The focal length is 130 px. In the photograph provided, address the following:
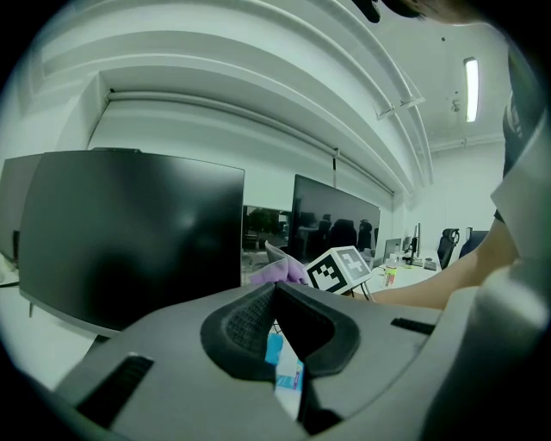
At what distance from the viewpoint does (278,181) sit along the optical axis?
81.2cm

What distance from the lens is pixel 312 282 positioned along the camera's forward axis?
0.190 m

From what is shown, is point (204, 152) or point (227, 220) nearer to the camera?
point (227, 220)

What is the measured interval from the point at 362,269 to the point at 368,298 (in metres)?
0.046

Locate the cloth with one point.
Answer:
[277,270]

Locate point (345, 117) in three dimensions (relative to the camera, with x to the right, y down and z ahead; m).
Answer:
(0.594, -0.842, 0.851)

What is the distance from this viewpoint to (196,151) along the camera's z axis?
58.3 centimetres

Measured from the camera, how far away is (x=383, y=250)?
1654 mm

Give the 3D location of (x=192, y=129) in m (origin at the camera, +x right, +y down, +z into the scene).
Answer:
(-0.452, -0.487, 0.565)

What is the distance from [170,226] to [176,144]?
0.631 metres

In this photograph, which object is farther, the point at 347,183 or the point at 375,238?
the point at 347,183

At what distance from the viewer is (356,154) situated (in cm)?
107.0

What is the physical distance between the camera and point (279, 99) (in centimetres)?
60.8

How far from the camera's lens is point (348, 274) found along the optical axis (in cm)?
15.6

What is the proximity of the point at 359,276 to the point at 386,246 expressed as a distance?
1353 mm

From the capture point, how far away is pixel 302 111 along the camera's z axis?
69.0 centimetres

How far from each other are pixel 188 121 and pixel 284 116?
23.51 inches

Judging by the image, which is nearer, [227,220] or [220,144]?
[227,220]
